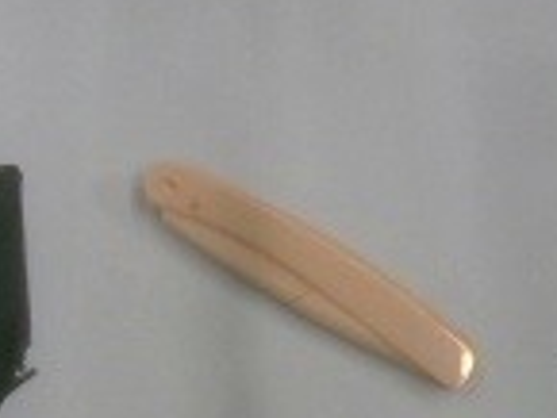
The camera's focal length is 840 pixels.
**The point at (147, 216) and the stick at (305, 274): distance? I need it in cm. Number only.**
3.6

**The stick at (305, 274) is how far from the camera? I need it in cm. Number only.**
17.7

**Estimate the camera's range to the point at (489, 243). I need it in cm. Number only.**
19.7

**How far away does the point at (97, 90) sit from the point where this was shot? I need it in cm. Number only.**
18.6

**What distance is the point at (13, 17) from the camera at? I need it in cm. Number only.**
18.7

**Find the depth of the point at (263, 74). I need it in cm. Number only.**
19.6

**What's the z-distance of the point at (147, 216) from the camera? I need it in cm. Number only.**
18.1

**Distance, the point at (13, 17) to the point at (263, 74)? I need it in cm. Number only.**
5.9

